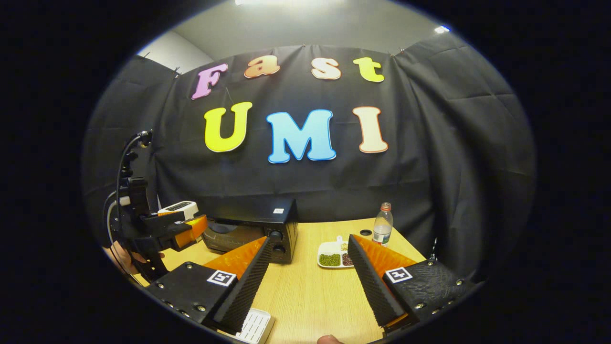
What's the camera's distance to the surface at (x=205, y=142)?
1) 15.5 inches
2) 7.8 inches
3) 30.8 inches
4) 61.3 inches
3
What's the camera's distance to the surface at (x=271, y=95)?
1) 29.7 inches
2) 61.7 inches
1
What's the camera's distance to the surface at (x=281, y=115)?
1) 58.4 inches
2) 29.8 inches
2
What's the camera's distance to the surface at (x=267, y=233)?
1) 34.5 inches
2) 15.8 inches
2
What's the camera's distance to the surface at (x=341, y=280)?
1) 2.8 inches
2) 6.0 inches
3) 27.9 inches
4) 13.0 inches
4
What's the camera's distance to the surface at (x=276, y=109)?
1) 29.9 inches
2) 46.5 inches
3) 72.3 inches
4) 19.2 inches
1
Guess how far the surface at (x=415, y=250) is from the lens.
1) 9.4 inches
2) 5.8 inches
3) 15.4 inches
3
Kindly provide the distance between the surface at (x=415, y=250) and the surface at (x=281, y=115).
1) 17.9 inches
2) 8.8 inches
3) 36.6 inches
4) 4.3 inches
3
